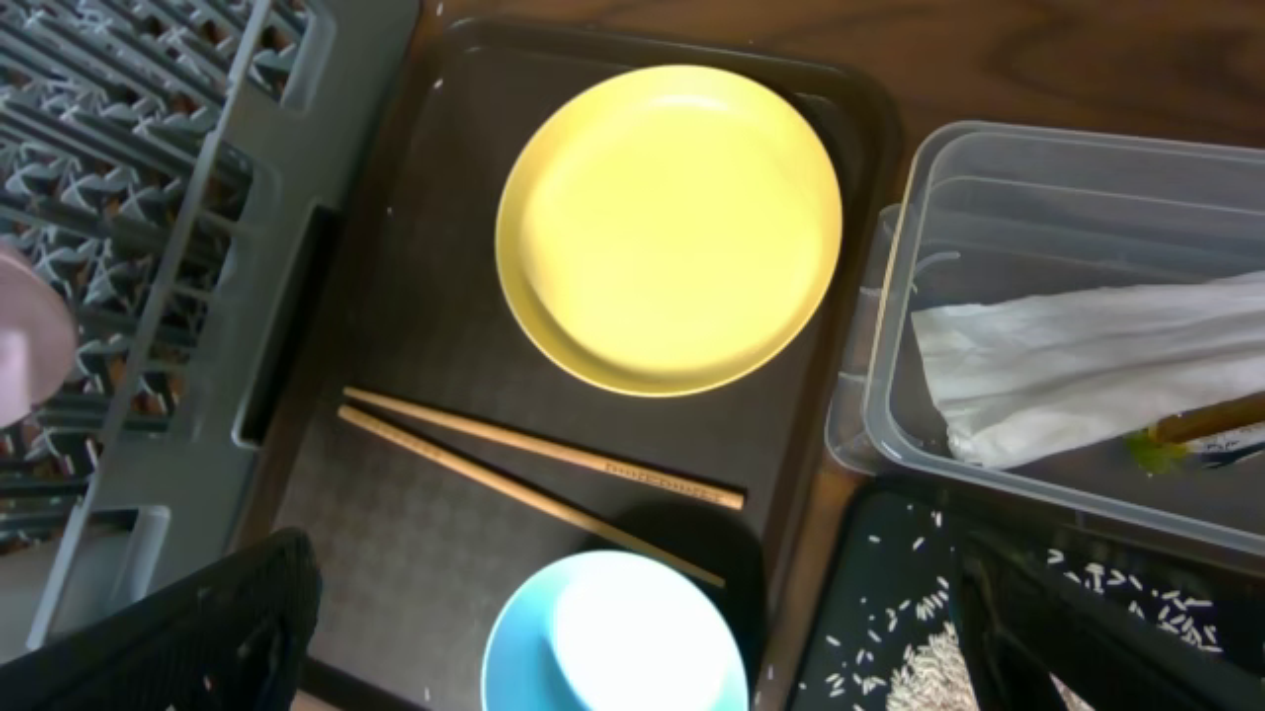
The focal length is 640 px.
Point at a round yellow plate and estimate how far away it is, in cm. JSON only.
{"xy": [669, 220], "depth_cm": 36.1}
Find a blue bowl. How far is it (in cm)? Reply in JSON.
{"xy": [607, 599], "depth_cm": 32.0}
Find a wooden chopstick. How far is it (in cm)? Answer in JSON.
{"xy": [625, 471], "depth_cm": 34.2}
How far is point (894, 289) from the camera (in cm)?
24.3
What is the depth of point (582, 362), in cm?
35.2
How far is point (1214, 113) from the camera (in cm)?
31.8
